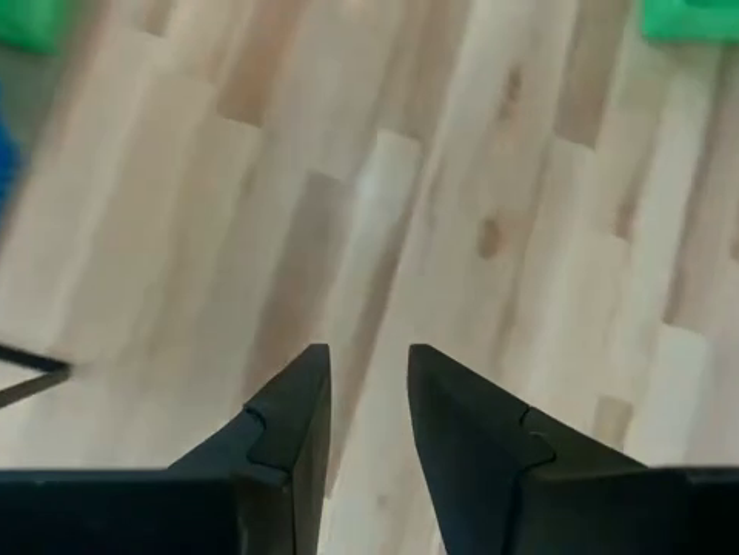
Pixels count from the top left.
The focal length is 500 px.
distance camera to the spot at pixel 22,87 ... 0.346 m.
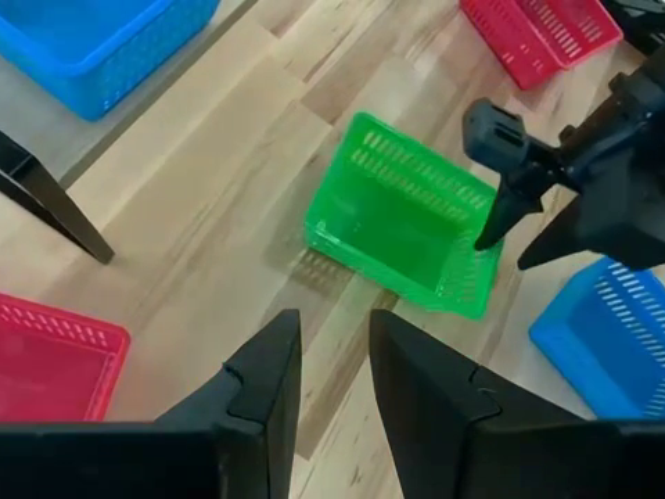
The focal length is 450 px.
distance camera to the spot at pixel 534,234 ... 0.458 m.
